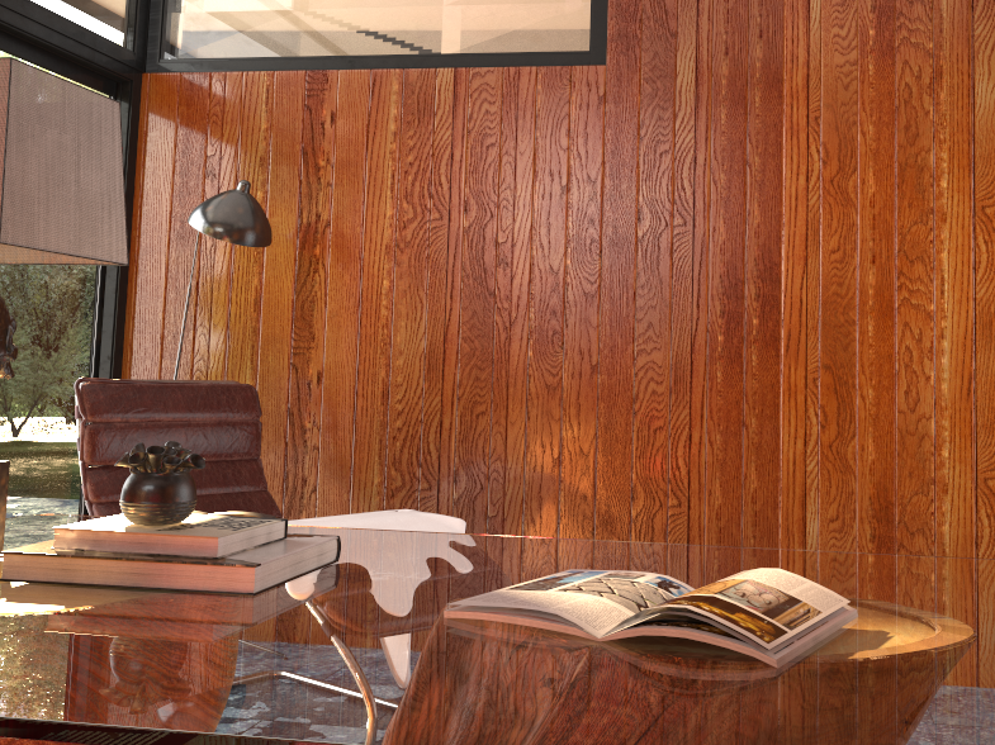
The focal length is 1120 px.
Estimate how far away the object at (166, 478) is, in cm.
160.2
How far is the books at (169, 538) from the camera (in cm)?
160.7
